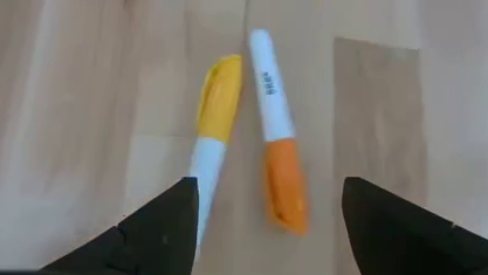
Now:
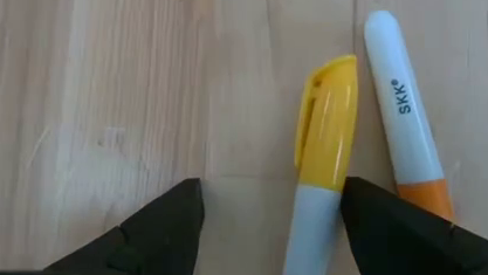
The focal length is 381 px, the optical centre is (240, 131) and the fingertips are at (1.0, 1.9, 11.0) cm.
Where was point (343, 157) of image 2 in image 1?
[228, 122]
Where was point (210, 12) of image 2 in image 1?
[143, 24]
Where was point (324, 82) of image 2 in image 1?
[220, 72]
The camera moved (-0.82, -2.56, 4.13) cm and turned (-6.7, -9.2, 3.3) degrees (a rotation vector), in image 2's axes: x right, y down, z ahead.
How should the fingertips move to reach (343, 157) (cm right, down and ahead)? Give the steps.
In image 1: (228, 122)
Lens distortion: small
Corrected for the turn = (228, 122) rotated by (6.7, 9.2, -3.3) degrees = (288, 76)
Disparity in y = 76 − 157 = -81 px
Pixels from centre = 76 − 131 = -55 px
Depth = (focal length × move down − pixels from centre × move ahead) ÷ disparity = (381 × (-2.56) − (-55) × 4.13) ÷ (-81) = (-975.36 − (-227.15)) ÷ (-81) = -748.21 ÷ (-81) = 9.2 cm
Right of the camera = (x − centre x) × depth ÷ focal length = (343 − 240) × 9.2 ÷ 381 = 2.5 cm
Down from the camera = (y − centre y) × depth ÷ focal length = (157 − 131) × 9.2 ÷ 381 = 0.6 cm
From the fingertips = (right, down, depth) − fingertips = (2.5, 0.6, 9.2) − (1.0, 1.9, 11.0) = (1.5, -1.3, -1.8) cm
Would the fingertips close on that exact spot? maybe
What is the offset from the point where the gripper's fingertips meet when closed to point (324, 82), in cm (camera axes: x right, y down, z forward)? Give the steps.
In image 1: (220, 72)
Lens distortion: small
Corrected for the turn = (220, 72) rotated by (6.7, 9.2, -3.3) degrees = (277, 24)
Disparity in y = 24 − 82 = -58 px
Pixels from centre = 24 − 131 = -107 px
Depth = (focal length × move down − pixels from centre × move ahead) ÷ disparity = (381 × (-2.56) − (-107) × 4.13) ÷ (-58) = (-975.36 − (-441.91)) ÷ (-58) = -533.45 ÷ (-58) = 9.2 cm
Right of the camera = (x − centre x) × depth ÷ focal length = (324 − 240) × 9.2 ÷ 381 = 2.0 cm
Down from the camera = (y − centre y) × depth ÷ focal length = (82 − 131) × 9.2 ÷ 381 = -1.2 cm
From the fingertips = (right, down, depth) − fingertips = (2.0, -1.2, 9.2) − (1.0, 1.9, 11.0) = (1.0, -3.1, -1.8) cm
Would the fingertips close on that exact spot? no
